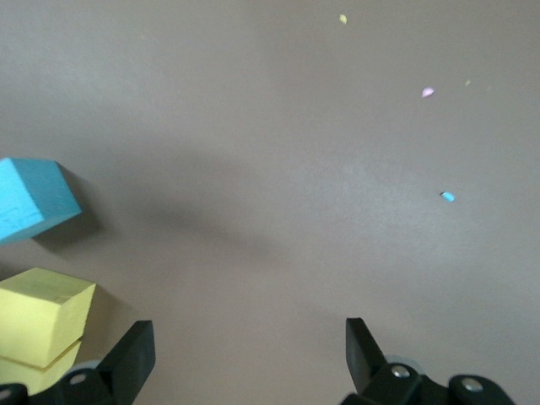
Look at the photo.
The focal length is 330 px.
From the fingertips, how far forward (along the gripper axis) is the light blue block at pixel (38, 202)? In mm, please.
123 mm
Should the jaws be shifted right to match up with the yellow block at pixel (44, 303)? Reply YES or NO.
NO
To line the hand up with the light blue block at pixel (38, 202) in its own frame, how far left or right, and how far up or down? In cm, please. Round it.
Left by 19 cm, up by 5 cm
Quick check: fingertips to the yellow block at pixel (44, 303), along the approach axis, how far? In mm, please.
114 mm
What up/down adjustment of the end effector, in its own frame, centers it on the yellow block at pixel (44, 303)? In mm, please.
Down by 40 mm
